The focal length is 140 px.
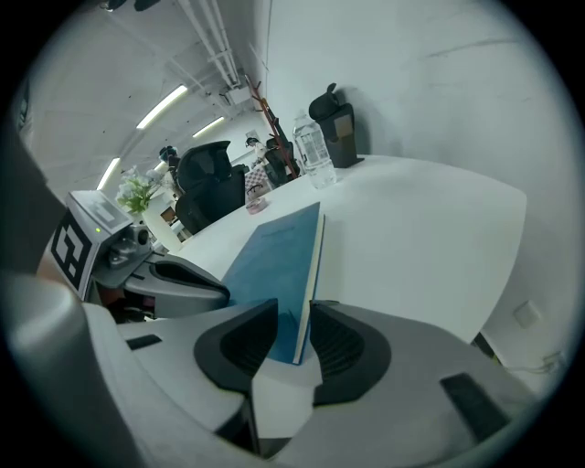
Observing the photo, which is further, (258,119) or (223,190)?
(258,119)

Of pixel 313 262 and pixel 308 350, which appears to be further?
pixel 313 262

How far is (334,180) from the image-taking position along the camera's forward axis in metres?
0.334

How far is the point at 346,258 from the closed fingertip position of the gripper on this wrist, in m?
0.082

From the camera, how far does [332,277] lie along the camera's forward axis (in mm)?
138

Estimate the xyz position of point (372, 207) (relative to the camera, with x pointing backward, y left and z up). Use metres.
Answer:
(-0.201, -0.124, 0.036)

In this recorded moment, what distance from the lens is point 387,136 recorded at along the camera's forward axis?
0.505 metres

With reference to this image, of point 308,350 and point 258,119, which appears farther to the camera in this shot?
point 258,119

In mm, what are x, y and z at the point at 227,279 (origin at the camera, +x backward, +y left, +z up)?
(-189, 102, -75)

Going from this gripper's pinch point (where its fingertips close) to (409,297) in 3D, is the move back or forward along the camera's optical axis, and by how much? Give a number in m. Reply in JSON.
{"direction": "back", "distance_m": 0.019}

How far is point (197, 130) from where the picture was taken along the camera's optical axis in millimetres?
3471

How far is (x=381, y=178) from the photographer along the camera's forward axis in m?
0.261

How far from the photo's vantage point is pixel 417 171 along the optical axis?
227mm

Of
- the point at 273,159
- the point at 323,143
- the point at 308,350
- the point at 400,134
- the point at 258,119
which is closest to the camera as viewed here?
the point at 308,350

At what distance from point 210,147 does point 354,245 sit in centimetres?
64.4

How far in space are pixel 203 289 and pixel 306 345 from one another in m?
0.110

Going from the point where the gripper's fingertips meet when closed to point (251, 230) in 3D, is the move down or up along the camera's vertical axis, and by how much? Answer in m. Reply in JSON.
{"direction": "up", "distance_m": 0.051}

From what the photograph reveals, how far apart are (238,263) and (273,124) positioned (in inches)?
53.78

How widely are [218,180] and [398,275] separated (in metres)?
0.697

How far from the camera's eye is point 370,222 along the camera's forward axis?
17.6 cm

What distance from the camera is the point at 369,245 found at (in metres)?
0.149

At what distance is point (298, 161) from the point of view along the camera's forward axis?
8.377 feet

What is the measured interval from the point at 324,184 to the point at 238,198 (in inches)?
25.09

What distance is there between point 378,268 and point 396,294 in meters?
0.032

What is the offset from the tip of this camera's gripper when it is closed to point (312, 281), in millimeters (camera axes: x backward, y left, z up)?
(-28, -25, 1)

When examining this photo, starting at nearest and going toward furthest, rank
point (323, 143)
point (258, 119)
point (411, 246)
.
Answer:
point (411, 246) → point (323, 143) → point (258, 119)

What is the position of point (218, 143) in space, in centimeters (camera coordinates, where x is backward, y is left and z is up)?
(-50.3, 33.2, 37.8)
